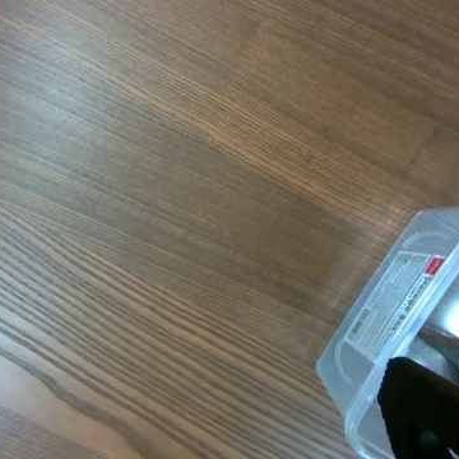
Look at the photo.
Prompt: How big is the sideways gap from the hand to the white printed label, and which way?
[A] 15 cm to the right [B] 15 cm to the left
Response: [A]

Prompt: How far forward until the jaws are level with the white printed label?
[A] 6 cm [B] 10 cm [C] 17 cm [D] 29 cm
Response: [C]

